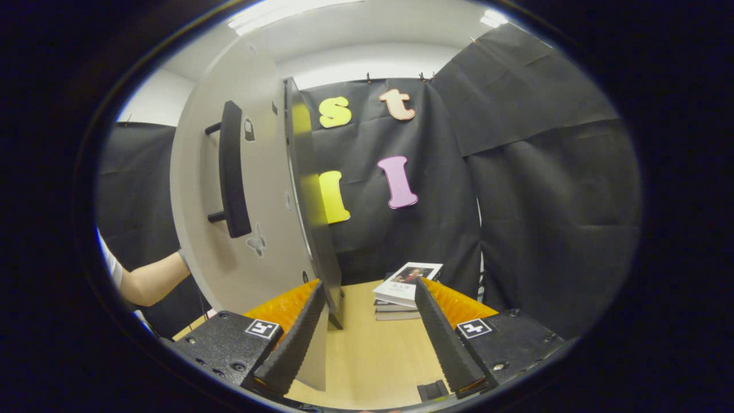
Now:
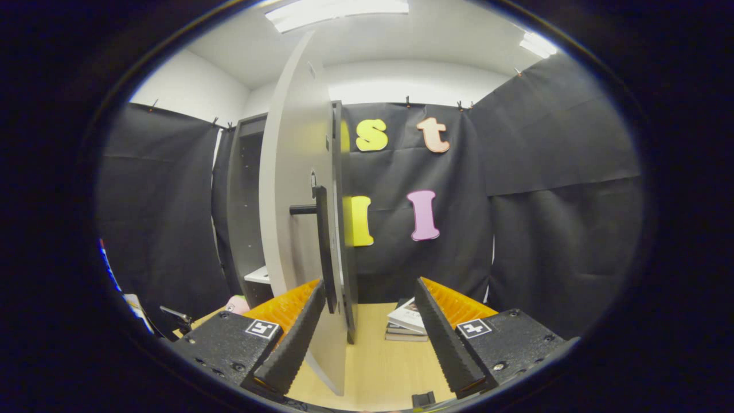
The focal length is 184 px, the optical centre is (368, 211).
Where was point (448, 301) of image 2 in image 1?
on the gripper
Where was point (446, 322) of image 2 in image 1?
on the gripper
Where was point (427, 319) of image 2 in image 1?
on the gripper
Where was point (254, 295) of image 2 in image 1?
hidden
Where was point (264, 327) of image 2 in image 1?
on the gripper
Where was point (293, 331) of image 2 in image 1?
on the gripper
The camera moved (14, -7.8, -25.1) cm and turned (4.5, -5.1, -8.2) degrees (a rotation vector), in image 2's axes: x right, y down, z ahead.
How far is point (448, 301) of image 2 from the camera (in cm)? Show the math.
In image 1: it moves with the camera, so can't triangulate
Depth by eye ~ 10.2 cm
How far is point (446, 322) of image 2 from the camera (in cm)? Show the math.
In image 1: it moves with the camera, so can't triangulate
Depth by eye ~ 7.8 cm
